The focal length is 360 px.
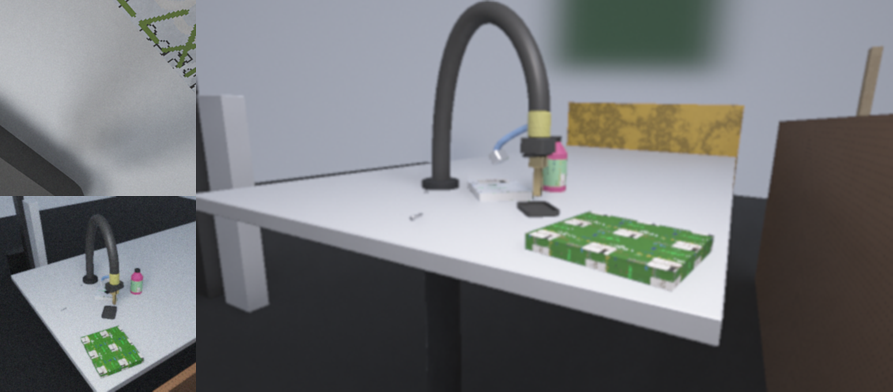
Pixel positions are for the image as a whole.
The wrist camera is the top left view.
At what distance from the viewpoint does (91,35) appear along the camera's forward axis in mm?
87

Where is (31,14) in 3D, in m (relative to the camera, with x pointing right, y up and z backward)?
(-0.016, 0.020, -0.084)

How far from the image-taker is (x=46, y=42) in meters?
0.09

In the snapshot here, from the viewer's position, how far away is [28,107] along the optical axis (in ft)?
0.33

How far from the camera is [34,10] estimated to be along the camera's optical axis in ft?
0.28

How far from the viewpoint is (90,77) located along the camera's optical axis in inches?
3.72

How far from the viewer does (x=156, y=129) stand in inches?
4.13

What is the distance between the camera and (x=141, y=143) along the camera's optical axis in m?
0.11

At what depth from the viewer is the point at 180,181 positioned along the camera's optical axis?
0.12 m

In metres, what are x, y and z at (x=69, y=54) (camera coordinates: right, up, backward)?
(-0.007, 0.011, -0.091)

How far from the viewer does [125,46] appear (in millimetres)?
89
